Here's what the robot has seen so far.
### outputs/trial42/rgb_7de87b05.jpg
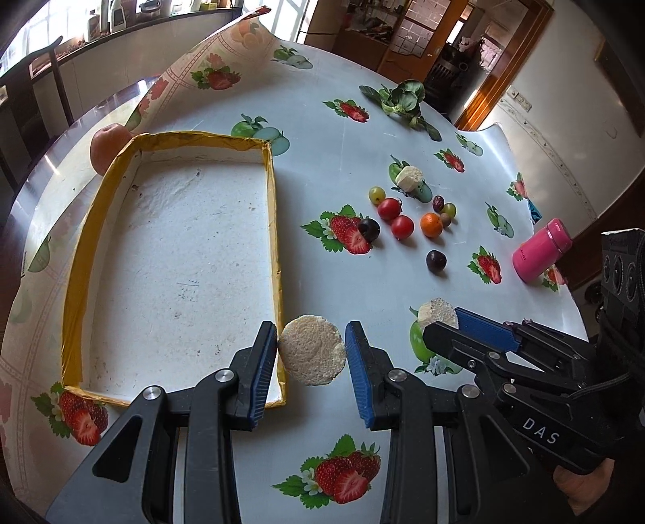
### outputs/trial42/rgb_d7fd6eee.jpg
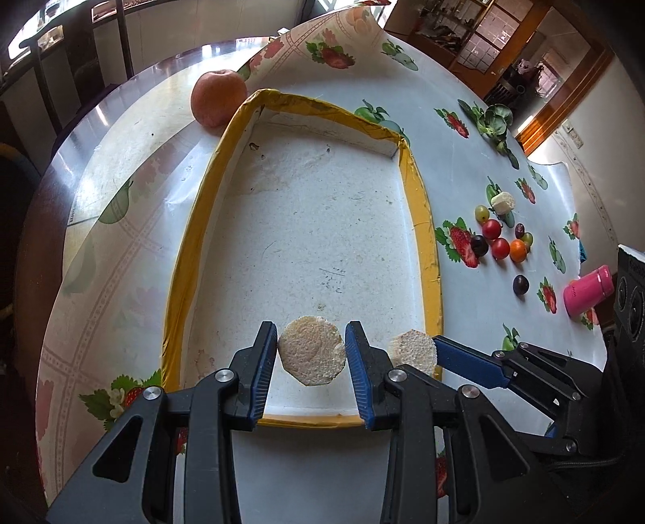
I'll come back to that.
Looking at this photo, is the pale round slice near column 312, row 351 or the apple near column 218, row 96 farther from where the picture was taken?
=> the apple
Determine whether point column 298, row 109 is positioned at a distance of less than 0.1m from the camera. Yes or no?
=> no
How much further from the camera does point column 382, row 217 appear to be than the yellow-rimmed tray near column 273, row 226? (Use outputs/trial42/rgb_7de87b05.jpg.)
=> 0.092m
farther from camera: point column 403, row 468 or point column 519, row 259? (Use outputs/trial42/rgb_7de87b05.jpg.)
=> point column 519, row 259
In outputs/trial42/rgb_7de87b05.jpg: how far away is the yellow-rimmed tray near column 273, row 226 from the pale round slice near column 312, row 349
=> 0.134m
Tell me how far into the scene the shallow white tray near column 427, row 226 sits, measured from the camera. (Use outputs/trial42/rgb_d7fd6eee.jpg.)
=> 0.208m
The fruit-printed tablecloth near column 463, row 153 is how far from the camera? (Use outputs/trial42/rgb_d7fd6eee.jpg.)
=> 0.335m
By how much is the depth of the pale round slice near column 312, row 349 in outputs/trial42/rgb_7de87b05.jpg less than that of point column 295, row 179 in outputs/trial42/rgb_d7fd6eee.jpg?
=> 0.115m
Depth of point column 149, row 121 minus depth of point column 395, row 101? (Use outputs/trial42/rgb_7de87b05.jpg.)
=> -0.154m
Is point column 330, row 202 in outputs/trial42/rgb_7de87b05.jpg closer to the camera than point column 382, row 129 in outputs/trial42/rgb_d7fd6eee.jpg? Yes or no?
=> no
